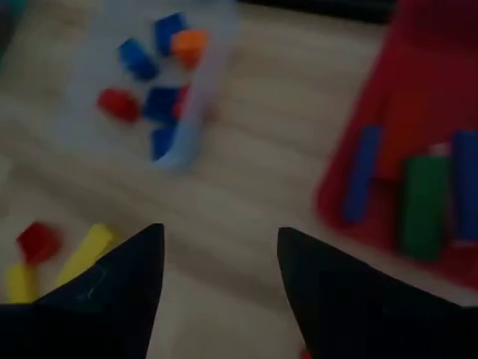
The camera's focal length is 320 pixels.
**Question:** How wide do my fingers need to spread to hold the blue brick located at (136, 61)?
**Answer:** 1 inch

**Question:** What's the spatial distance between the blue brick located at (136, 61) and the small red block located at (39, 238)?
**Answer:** 8 inches

